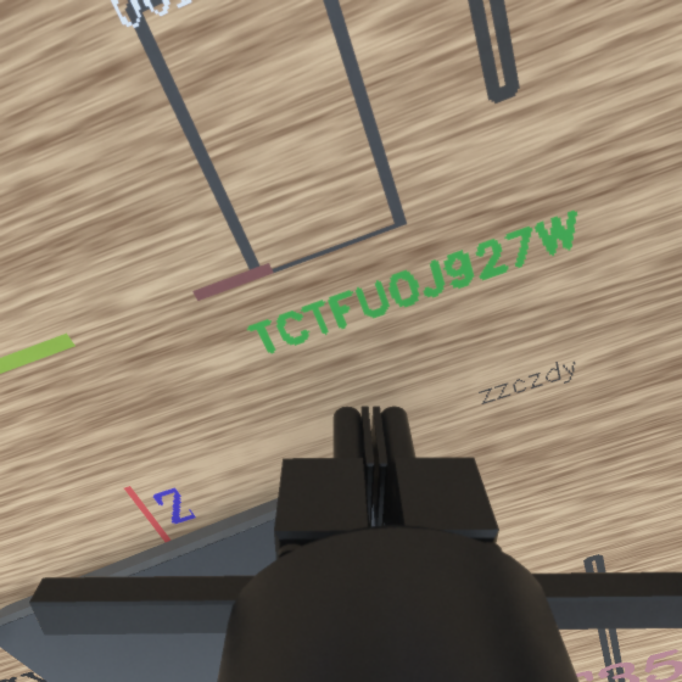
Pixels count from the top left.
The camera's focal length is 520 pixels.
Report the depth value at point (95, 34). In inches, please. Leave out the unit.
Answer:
4.2
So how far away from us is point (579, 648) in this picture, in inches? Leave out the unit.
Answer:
8.5
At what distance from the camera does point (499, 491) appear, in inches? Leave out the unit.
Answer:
6.8
